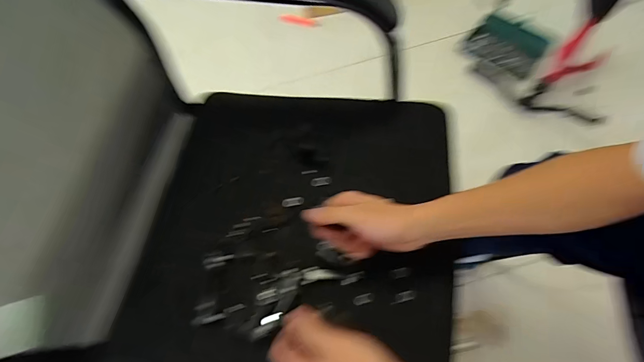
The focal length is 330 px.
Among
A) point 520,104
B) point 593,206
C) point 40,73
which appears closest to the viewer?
point 593,206

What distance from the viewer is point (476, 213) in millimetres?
341

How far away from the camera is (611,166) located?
31.8 cm

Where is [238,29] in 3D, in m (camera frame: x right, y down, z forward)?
(-0.247, -0.449, 0.967)

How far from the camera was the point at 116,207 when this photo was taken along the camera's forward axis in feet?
1.809

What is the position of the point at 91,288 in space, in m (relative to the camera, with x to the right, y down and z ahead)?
(-0.363, 0.169, 0.514)

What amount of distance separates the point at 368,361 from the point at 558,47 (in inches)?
49.35

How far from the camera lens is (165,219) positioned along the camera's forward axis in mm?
567

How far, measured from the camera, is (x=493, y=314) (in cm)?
75.1

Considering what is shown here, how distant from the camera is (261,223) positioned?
0.457m

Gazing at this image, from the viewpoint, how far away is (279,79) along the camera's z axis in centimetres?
113.7

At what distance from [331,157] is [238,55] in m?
0.729

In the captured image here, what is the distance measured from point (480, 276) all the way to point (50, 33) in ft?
3.095

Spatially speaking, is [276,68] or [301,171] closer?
[301,171]

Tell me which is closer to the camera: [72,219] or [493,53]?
[72,219]

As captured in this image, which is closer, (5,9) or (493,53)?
(5,9)

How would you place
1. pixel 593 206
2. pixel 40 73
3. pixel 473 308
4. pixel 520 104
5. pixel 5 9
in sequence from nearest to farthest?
pixel 593 206, pixel 5 9, pixel 40 73, pixel 473 308, pixel 520 104

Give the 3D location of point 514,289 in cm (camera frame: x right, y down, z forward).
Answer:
(45.9, 25.7, 77.7)

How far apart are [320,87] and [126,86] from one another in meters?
0.718

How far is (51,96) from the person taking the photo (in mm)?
488

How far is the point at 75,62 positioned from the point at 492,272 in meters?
0.929

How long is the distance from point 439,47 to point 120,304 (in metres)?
1.126

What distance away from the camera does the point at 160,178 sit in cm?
56.3
